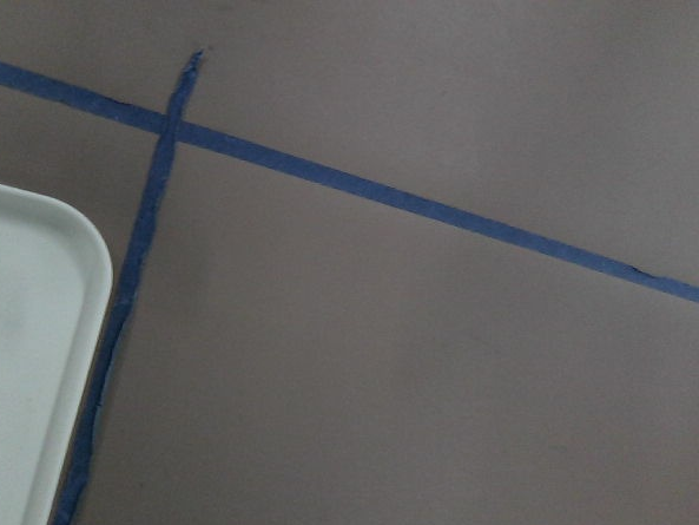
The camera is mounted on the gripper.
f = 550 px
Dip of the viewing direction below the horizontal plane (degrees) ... 69
